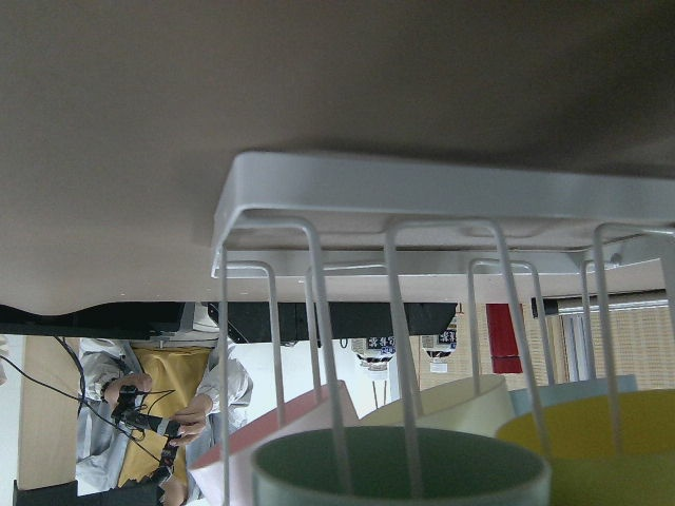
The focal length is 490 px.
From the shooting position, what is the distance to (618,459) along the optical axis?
12.8 cm

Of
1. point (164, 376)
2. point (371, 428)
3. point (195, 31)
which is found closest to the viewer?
point (195, 31)

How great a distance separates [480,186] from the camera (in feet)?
0.455

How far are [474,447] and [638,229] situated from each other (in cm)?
11.0

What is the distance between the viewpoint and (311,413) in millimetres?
193

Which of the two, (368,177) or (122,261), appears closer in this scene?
(368,177)

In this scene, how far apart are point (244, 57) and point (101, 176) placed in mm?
72

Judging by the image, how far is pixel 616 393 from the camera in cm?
16.9

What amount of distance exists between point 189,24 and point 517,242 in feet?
0.754

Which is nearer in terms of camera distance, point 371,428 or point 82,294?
point 371,428

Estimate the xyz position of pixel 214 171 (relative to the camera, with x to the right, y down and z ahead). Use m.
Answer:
(-0.034, -0.023, 0.134)

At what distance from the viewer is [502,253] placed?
0.552 ft

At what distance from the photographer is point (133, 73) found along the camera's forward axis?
84 millimetres

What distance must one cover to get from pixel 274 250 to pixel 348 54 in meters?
0.172

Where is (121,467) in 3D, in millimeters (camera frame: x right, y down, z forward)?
(-653, 639, 1477)

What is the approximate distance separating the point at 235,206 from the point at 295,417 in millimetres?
104

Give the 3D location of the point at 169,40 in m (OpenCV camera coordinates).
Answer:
(-0.026, -0.033, 0.076)

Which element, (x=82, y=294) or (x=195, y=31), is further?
(x=82, y=294)

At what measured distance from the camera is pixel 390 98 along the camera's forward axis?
9.8 cm

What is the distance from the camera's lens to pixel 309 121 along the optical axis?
0.350 ft

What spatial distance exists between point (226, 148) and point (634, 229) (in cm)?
16.2

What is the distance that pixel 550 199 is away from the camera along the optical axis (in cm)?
14.6

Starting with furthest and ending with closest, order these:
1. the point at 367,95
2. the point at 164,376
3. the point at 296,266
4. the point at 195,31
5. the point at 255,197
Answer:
the point at 164,376, the point at 296,266, the point at 255,197, the point at 367,95, the point at 195,31
